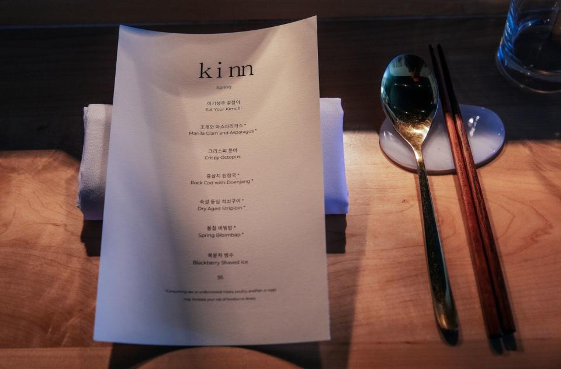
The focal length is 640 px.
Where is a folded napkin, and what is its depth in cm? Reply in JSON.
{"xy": [102, 145], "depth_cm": 44.2}
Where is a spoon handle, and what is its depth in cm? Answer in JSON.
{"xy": [435, 257], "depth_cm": 42.0}
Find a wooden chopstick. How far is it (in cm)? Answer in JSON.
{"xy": [468, 211], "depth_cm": 43.1}
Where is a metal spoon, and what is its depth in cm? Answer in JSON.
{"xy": [414, 126], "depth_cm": 46.5}
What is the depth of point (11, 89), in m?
0.50
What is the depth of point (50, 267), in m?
0.43
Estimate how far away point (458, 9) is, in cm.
52.3
